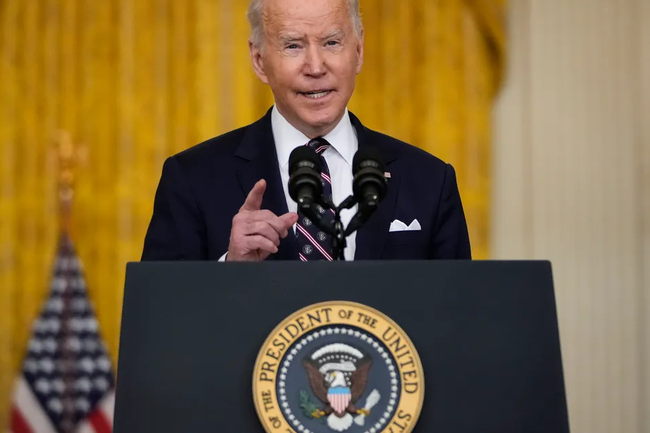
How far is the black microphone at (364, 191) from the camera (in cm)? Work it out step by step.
Edges: (366, 147), (357, 230)
Physical span across the view ≈ 12.4 cm
Apparent span = √((366 − 357)² + (230 − 147)²) = 83 px
Focal length ≈ 3880 px
Depth = focal length × physical span ÷ apparent span = 3880 × 12.4 ÷ 83 = 579.7 cm
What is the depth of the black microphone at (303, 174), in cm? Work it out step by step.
Edges: (299, 146), (302, 212)
Physical span across the view ≈ 9.8 cm
Apparent span = √((302 − 299)² + (212 − 146)²) = 66 px
Depth = focal length × physical span ÷ apparent span = 3880 × 9.8 ÷ 66 = 576.1 cm
